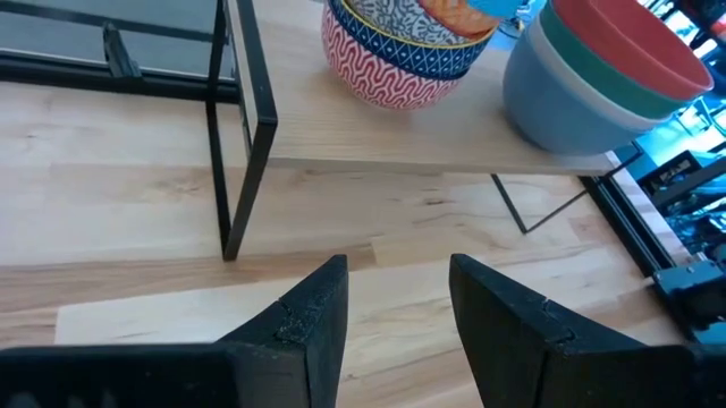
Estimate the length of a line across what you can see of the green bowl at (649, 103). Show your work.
Physical size ≈ 13.0 cm
Edges: (541, 21), (668, 114)
Size in the image = √((668 - 541)² + (114 - 21)²) = 157 px
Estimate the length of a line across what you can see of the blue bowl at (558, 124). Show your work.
Physical size ≈ 12.5 cm
Edges: (506, 67), (604, 151)
Size in the image = √((604 - 506)² + (151 - 67)²) = 129 px
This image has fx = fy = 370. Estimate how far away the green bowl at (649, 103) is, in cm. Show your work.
Distance = focal length × physical size / size in the image = 370 × 13.0 / 157 = 30.6 cm
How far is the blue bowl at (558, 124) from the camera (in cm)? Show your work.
Distance = focal length × physical size / size in the image = 370 × 12.5 / 129 = 35.9 cm
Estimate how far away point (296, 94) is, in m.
0.267
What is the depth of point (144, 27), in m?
0.431
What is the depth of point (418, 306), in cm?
39.4
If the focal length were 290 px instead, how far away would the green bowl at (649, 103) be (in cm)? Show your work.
Distance = focal length × physical size / size in the image = 290 × 13.0 / 157 = 24.0 cm
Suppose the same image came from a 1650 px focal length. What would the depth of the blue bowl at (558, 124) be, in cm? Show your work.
Distance = focal length × physical size / size in the image = 1650 × 12.5 / 129 = 159.9 cm
